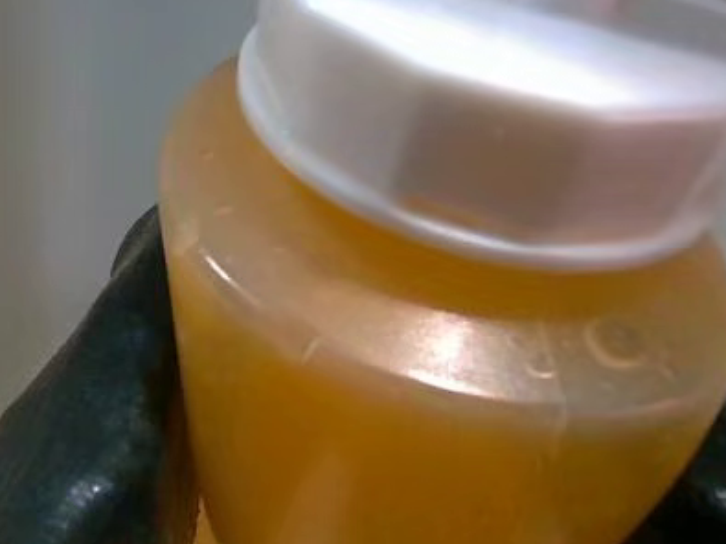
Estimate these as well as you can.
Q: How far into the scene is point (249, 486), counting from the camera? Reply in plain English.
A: I'd estimate 6.3 cm.
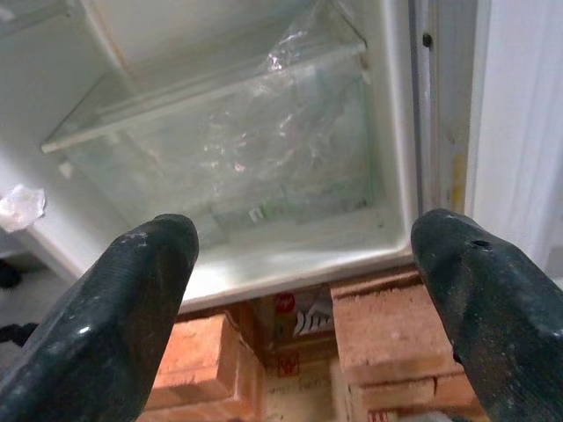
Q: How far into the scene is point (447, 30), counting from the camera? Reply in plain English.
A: I'd estimate 23.1 cm.
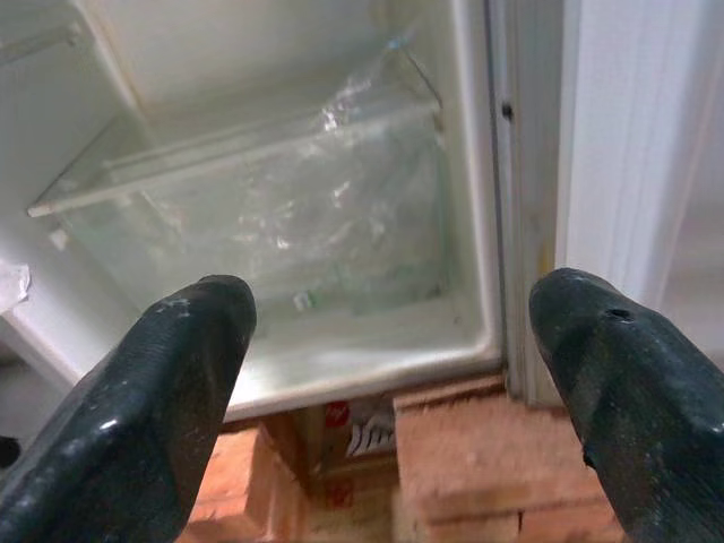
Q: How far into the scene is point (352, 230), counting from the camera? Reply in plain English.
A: I'd estimate 47.3 cm.
